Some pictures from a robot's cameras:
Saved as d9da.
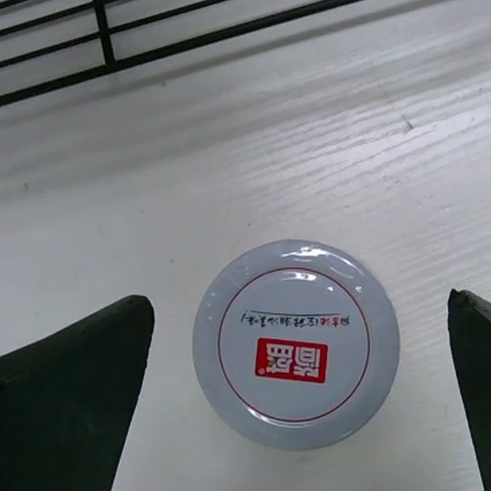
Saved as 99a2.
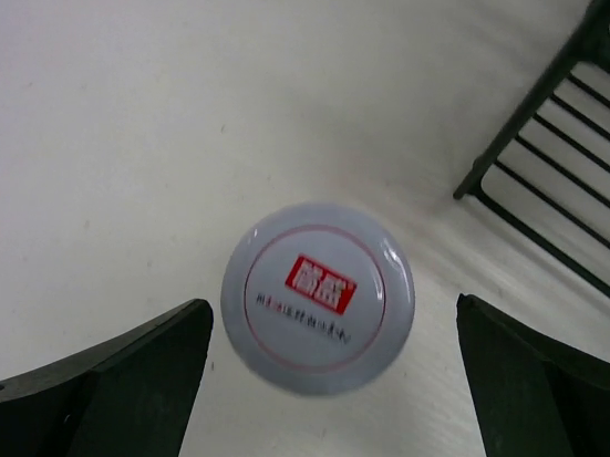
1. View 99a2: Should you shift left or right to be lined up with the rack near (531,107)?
Right
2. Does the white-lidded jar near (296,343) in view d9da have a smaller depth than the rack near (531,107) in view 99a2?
Yes
